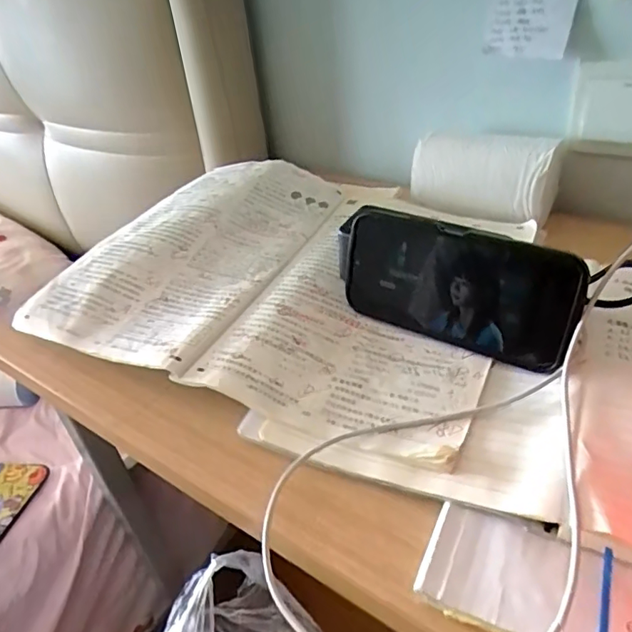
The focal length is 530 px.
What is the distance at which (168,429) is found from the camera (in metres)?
0.368

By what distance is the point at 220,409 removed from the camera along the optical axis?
1.189ft

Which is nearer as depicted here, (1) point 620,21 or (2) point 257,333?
(2) point 257,333

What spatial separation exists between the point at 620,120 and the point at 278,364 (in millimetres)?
382

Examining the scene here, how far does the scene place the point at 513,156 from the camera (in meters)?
0.489

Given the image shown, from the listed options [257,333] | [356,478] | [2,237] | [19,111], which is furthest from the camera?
[2,237]

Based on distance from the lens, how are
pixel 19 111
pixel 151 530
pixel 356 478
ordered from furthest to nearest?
pixel 19 111 > pixel 151 530 > pixel 356 478

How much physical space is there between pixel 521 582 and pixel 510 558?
0.012 metres

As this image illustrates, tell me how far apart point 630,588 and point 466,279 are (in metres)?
0.196

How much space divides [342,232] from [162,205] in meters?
0.240

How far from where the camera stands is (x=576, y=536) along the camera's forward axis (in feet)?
0.848

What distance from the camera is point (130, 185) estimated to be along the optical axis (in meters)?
0.825

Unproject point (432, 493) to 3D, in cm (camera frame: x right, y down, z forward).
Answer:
(6.5, 10.0, 29.7)

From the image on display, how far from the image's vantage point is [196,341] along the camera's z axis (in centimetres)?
39.8

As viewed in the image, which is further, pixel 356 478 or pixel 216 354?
pixel 216 354

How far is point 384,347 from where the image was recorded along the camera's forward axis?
0.393 metres

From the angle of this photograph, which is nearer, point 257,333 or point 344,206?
point 257,333

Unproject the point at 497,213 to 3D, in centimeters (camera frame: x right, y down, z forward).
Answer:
(17.3, -9.8, 50.5)

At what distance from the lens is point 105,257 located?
0.495 meters

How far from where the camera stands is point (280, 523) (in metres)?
0.301

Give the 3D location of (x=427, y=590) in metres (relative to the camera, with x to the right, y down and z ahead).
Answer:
(0.054, 0.133, 0.256)

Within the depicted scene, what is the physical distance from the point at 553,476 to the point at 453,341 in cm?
12.6

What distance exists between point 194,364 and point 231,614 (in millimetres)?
211
